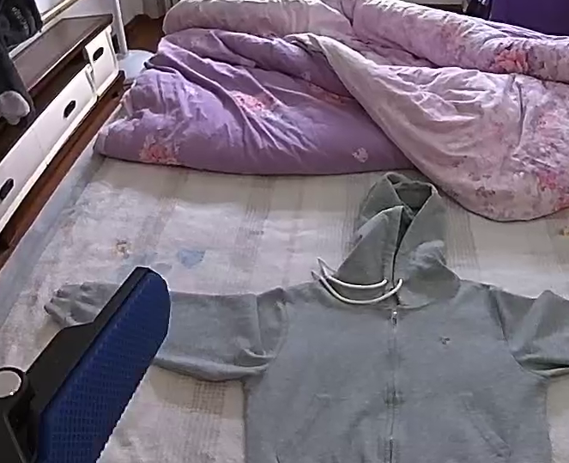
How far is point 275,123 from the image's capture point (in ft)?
4.115

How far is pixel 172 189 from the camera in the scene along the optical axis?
3.933 feet

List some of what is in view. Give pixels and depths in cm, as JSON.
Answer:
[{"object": "grey zip-up hoodie", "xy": [396, 397], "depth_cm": 74.3}, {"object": "bed", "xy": [211, 251], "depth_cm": 103.3}, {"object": "rumpled purple floral quilt", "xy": [426, 96], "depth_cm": 114.0}]

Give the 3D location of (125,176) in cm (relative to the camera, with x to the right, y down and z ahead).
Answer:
(-39.1, -12.0, 124.8)

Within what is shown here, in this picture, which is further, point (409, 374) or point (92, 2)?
point (92, 2)

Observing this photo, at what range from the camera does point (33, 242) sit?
1057mm

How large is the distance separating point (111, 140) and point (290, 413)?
841 mm

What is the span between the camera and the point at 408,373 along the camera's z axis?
0.773 metres

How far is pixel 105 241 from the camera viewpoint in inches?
41.84

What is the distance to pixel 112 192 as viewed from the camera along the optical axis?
3.915 ft

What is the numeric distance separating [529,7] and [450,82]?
119.9 centimetres

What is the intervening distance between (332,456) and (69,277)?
0.600 m

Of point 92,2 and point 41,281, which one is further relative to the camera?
point 92,2

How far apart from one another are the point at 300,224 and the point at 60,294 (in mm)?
502

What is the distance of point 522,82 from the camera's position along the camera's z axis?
1114 millimetres

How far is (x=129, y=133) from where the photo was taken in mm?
1269

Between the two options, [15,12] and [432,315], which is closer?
[432,315]

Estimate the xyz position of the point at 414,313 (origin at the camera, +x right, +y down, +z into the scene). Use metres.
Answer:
(0.213, 0.141, 0.860)
